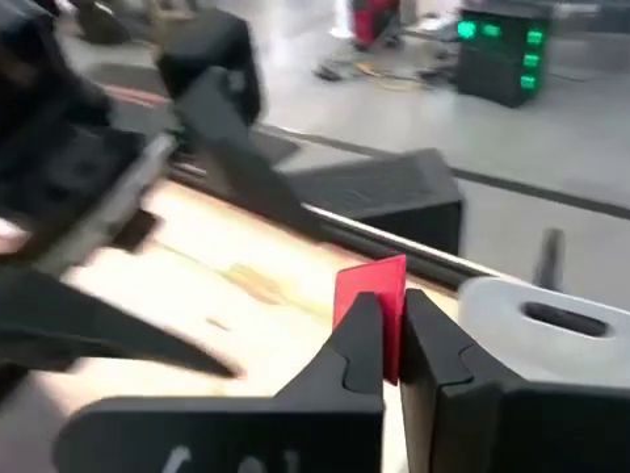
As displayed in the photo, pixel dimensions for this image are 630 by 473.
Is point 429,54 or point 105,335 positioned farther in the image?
point 429,54

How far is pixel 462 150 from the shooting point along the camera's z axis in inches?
85.62

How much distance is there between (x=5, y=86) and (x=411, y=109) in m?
2.668

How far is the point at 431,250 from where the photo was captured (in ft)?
1.438

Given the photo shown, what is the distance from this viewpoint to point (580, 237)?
1581mm

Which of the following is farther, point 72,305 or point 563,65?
point 563,65

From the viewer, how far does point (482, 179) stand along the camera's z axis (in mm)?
1954

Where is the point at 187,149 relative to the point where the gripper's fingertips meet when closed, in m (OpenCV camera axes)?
(-0.075, -0.059, 0.091)

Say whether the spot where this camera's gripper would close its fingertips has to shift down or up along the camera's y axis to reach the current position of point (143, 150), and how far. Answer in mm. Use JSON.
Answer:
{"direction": "up", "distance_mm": 58}

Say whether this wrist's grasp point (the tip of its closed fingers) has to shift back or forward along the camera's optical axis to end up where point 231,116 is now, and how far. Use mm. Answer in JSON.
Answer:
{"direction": "forward", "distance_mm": 81}

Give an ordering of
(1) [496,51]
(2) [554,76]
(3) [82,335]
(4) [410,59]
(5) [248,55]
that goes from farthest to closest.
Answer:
(4) [410,59] → (2) [554,76] → (1) [496,51] → (5) [248,55] → (3) [82,335]

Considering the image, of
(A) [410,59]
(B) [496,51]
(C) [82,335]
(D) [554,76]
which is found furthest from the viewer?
(A) [410,59]

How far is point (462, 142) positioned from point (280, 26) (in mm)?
2911

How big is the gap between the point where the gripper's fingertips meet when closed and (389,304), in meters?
0.011

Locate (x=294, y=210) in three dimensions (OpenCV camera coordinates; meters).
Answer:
(-0.008, -0.011, 0.182)

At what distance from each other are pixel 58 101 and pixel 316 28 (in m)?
4.476

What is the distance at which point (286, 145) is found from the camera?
97.82 inches

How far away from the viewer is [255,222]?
52.9 cm

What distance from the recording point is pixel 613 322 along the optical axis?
26.8 centimetres

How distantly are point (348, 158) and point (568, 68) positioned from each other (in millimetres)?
1739

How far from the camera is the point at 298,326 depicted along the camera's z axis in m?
0.399

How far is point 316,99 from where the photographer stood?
2.921 metres

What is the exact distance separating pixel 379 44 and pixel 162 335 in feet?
12.019

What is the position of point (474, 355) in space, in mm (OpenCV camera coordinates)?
(27, 20, 70)

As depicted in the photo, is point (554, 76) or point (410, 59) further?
point (410, 59)

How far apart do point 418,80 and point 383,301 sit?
10.226 ft

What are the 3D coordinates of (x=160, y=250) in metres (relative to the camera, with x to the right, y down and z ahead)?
(-0.182, 0.016, 0.514)
